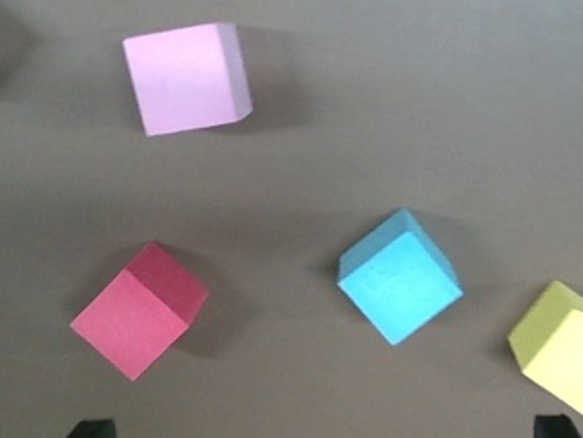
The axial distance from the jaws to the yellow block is 0.306 metres.
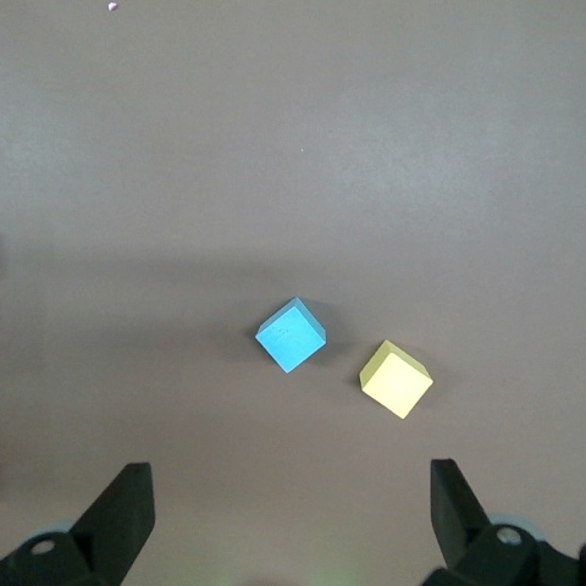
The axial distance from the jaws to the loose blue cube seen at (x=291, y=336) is 0.390 metres.
